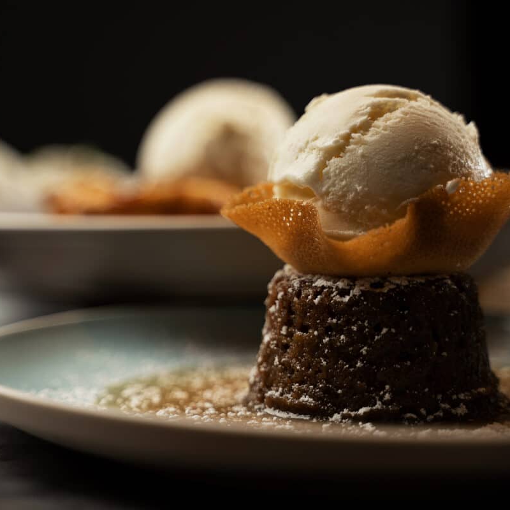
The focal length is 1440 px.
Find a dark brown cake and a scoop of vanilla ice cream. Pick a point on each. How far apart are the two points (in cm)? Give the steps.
Dark brown cake: at (375, 350), depth ≈ 40.8 cm
Scoop of vanilla ice cream: at (373, 155), depth ≈ 41.1 cm
Offset across the image ≈ 5.5 cm
Depth offset = 41.1 - 40.8 = 0.3 cm
Straight-line distance = √(offset across the image² + depth offset²) = √(5.5² + 0.3²) = 5.5 cm
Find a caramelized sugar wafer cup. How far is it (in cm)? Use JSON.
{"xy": [393, 243], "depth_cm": 40.5}
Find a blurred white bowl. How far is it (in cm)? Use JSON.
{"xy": [185, 250], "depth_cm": 57.6}
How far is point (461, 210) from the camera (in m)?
0.406
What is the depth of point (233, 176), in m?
0.739
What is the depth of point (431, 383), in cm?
40.8
